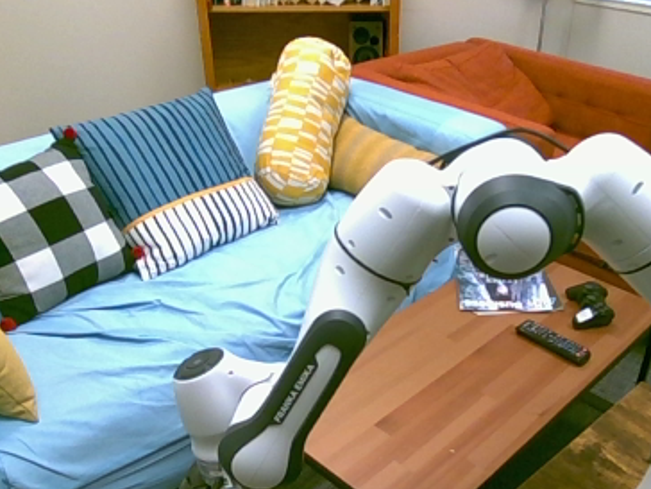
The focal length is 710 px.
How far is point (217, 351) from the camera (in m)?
0.902
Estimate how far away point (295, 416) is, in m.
0.801
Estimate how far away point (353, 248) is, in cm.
77.4
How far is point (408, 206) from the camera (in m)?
0.745
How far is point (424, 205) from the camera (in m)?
0.746
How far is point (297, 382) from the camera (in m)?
0.787
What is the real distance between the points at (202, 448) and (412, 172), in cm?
45.1
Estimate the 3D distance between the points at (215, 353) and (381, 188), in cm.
31.3
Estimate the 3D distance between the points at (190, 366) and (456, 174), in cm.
40.8
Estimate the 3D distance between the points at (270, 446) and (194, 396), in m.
0.135
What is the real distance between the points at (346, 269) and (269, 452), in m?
0.226
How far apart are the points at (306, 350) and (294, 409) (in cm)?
7.1
